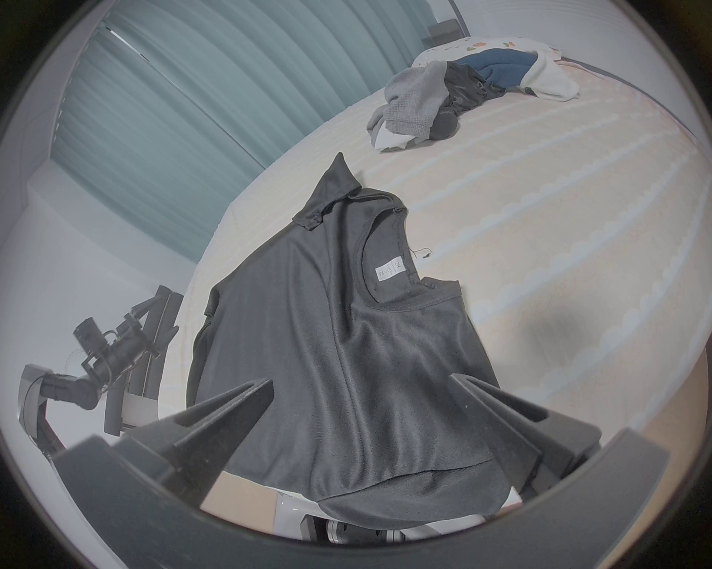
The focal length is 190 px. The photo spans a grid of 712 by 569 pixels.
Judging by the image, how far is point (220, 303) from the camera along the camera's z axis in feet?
1.378

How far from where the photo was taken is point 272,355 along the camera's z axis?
0.237m

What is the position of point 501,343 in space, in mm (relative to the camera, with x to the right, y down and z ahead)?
(111, 44, 120)

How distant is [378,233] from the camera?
23.6 centimetres

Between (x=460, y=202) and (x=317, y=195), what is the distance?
0.234 metres

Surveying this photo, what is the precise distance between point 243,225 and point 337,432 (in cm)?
72.7

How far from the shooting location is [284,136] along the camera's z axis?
1160 mm

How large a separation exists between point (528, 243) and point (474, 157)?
0.160m

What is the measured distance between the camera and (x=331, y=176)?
0.296 m

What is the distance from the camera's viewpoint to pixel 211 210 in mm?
1537

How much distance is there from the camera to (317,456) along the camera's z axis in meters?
0.141

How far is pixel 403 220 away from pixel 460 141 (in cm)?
19.1

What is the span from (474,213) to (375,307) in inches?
5.77

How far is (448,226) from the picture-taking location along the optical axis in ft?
0.626

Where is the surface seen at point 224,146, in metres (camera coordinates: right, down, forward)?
(-1.015, -1.071, 1.103)

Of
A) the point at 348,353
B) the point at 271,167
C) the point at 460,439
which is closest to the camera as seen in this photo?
the point at 460,439

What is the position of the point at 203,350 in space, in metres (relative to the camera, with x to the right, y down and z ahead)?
(-0.360, 0.155, 0.369)

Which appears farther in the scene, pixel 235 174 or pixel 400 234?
pixel 235 174

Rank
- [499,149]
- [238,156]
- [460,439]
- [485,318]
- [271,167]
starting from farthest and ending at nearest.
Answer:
[238,156] → [271,167] → [499,149] → [485,318] → [460,439]

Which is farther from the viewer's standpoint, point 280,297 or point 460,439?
point 280,297

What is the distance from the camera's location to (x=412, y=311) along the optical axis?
157 millimetres

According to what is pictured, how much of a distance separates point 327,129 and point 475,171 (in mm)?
857

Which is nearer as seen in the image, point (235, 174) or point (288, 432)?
point (288, 432)
